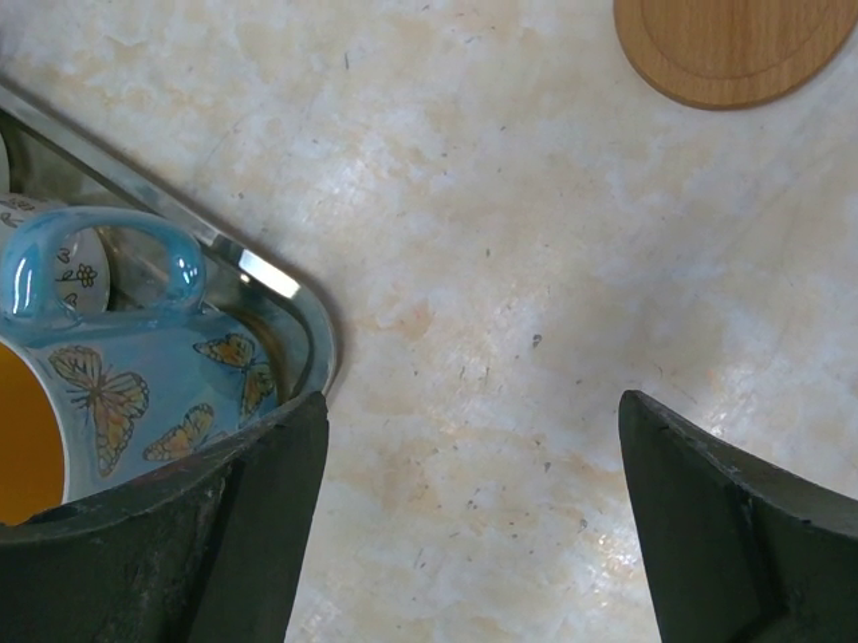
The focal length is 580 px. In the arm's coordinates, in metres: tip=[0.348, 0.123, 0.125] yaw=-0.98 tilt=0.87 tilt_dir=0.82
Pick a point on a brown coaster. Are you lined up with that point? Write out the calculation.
Brown coaster: pixel (723, 52)
Going straight down, the gripper lands at: (541, 365)
Gap right in the picture ≈ 0.072 m
Gap up in the picture ≈ 0.124 m
Picture right, in the arm's axes = (cos(yaw), sin(yaw)) = (cos(-0.98), sin(-0.98)) = (0.557, -0.830)
Picture up, in the arm's axes = (-sin(yaw), cos(yaw)) = (0.830, 0.557)
Move = gap right · picture right + gap up · picture up = 0.072 · (0.557, -0.830) + 0.124 · (0.830, 0.557) = (0.143, 0.009) m
Goal = tip + move = (0.348, 0.123) + (0.143, 0.009) = (0.491, 0.132) m
Length of the move = √(0.143² + 0.009²) = 0.143 m
Lined up (within 0.02 m)? 0.143 ≥ 0.02, so no
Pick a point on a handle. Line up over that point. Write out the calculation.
Handle: pixel (27, 295)
Going straight down, the gripper lands at: (541, 365)
Gap right in the picture ≈ -0.160 m
Gap up in the picture ≈ 0.029 m
Picture right, in the arm's axes = (cos(yaw), sin(yaw)) = (cos(-0.98), sin(-0.98)) = (0.557, -0.830)
Picture up, in the arm's axes = (-sin(yaw), cos(yaw)) = (0.830, 0.557)
Move = gap right · picture right + gap up · picture up = -0.160 · (0.557, -0.830) + 0.029 · (0.830, 0.557) = (-0.065, 0.149) m
Goal = tip + move = (0.348, 0.123) + (-0.065, 0.149) = (0.283, 0.272) m
Length of the move = √((-0.065)² + 0.149²) = 0.163 m
Lined up before moving (within 0.02 m)? 0.163 ≥ 0.02, so no
